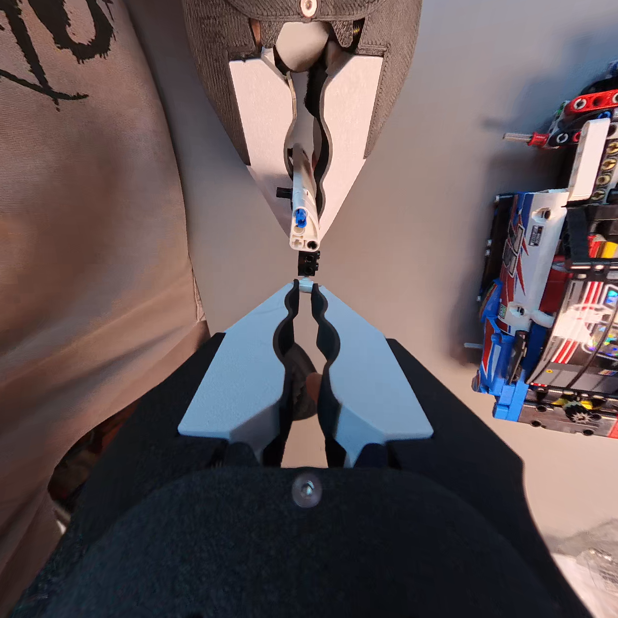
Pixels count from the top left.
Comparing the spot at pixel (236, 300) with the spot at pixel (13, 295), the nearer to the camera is the spot at pixel (13, 295).
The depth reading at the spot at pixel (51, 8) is 0.170 m.
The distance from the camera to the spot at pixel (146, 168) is 0.237 m.
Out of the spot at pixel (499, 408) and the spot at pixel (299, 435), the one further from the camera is the spot at pixel (299, 435).
